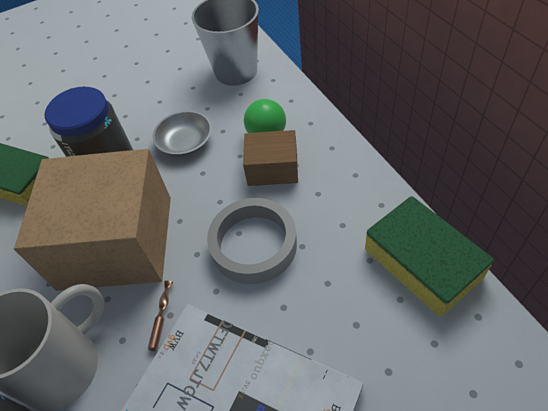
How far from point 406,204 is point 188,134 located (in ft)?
1.009

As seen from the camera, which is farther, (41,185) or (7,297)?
(41,185)

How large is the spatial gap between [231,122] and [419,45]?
0.400m

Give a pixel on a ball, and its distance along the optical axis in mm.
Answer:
[264,116], 600 mm

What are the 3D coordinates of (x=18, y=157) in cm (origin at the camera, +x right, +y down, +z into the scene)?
(-32.6, -6.1, 62.0)

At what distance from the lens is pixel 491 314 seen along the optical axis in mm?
479

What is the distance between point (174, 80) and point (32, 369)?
470 millimetres

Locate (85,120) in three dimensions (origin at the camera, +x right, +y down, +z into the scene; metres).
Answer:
(-0.209, -0.094, 0.539)

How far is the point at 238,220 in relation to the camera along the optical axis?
56.9 centimetres

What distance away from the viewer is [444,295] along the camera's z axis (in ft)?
1.493

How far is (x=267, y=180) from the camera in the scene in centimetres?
59.3

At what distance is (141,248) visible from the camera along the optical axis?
18.77 inches

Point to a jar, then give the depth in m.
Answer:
(85, 123), 0.537 m

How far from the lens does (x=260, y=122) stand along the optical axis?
60.1cm

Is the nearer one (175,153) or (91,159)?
(91,159)

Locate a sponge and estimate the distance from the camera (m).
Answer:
(427, 255), 0.481 m

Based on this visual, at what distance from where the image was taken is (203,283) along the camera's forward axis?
0.528 m

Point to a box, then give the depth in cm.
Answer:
(96,220), 47.7 cm

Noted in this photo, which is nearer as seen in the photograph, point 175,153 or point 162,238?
point 162,238

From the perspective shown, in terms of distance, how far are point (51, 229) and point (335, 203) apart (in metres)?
0.308

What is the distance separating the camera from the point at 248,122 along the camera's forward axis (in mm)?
610
